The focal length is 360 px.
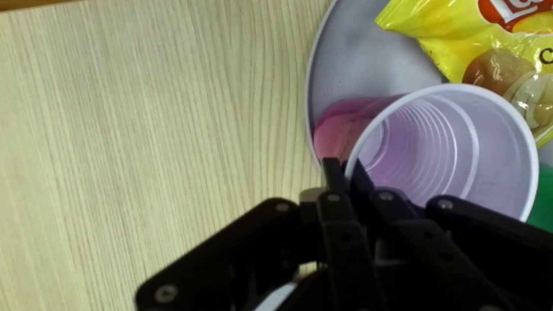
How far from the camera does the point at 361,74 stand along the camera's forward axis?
0.266m

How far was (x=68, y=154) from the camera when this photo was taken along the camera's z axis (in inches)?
12.08

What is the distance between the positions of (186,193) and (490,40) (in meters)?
0.250

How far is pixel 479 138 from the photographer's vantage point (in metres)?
0.176

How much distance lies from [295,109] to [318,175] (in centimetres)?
5.6

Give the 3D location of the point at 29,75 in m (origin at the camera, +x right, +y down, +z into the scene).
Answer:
(-0.201, -0.065, 0.293)

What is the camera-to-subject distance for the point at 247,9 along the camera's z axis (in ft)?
0.874

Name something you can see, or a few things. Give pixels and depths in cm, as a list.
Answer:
- purple cup [429, 137]: 21.2 cm

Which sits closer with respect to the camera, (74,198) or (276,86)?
(276,86)

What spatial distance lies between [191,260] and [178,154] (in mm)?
211

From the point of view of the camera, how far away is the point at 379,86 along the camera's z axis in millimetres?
267

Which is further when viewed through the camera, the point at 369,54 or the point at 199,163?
the point at 199,163

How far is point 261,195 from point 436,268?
21.7cm

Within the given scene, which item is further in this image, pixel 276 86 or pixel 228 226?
pixel 276 86

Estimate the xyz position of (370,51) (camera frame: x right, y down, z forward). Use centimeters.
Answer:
(6.9, -7.6, 26.3)

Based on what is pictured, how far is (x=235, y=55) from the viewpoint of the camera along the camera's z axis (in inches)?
10.82

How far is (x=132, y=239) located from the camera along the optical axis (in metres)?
0.320

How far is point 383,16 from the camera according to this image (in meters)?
0.225
